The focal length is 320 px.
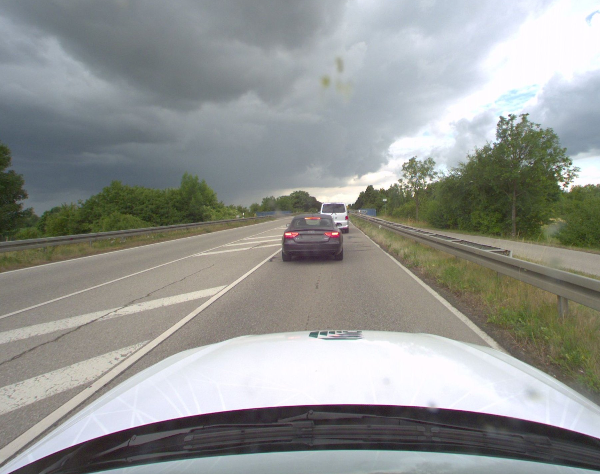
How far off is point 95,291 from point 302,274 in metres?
4.18

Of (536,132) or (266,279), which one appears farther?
(536,132)

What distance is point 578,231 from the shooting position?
11342 mm

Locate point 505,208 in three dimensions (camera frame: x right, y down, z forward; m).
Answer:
(10.73, -1.47, 15.84)

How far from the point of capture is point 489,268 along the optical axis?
206 inches

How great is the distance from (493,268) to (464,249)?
115cm

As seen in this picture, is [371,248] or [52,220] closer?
[371,248]

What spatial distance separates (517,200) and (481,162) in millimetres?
2508

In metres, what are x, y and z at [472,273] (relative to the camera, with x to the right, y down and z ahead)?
(3.29, 0.69, 5.96)

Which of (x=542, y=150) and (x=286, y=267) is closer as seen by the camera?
(x=286, y=267)

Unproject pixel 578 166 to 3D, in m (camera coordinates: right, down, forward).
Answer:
(12.47, -3.09, 13.09)

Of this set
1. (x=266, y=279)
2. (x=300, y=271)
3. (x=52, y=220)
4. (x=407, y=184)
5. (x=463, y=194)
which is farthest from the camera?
(x=52, y=220)

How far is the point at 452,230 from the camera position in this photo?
62.1ft

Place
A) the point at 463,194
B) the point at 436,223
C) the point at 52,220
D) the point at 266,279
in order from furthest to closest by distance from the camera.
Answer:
the point at 52,220 > the point at 436,223 > the point at 463,194 > the point at 266,279

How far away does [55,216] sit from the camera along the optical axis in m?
43.4

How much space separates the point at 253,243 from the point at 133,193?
18313 mm

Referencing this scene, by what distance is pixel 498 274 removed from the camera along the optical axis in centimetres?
553

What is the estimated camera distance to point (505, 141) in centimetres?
1445

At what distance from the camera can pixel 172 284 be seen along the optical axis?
286 inches

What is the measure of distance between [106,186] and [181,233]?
13.6m

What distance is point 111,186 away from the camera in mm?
29900

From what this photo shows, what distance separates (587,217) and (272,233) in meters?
16.5

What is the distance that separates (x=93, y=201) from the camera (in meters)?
28.8
